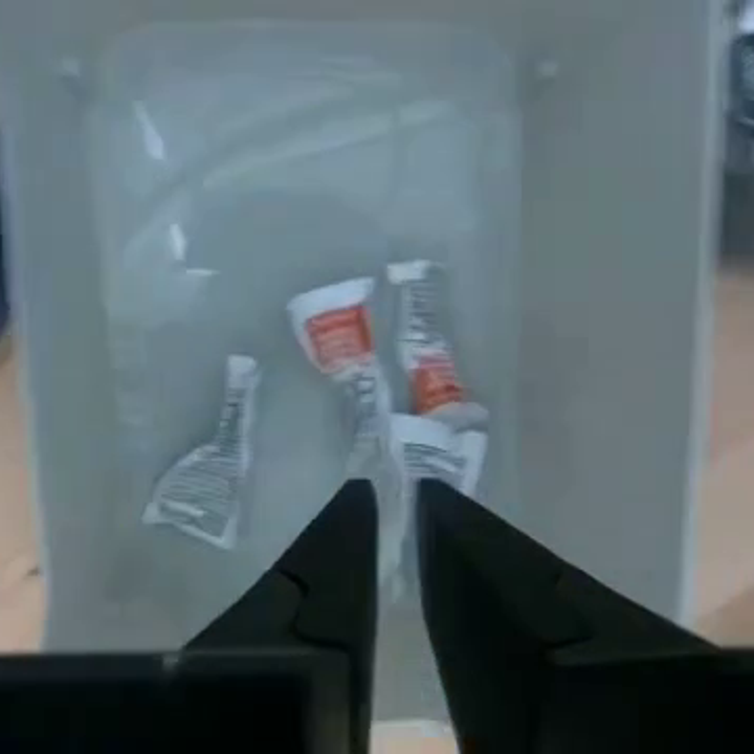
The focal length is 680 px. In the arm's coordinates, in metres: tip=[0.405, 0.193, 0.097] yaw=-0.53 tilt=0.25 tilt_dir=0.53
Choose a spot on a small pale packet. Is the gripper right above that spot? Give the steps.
Small pale packet: at (388, 445)
Going straight down, the gripper lands at: (323, 410)
Gap right in the image ≈ 0.019 m
Gap up in the image ≈ -0.011 m
Image right, in the arm's axes = (cos(yaw), sin(yaw)) = (cos(-0.53), sin(-0.53)) = (0.863, -0.506)
Image up, in the arm's axes = (-sin(yaw), cos(yaw)) = (0.506, 0.863)
Move = gap right · image right + gap up · image up = 0.019 · (0.863, -0.506) + (-0.011) · (0.506, 0.863) = (0.011, -0.019) m
Goal = tip + move = (0.405, 0.193) + (0.011, -0.019) = (0.416, 0.174) m
Length of the move = √(0.011² + (-0.019)²) = 0.022 m
Lined up (within 0.02 m)? 0.022 ≥ 0.02, so no
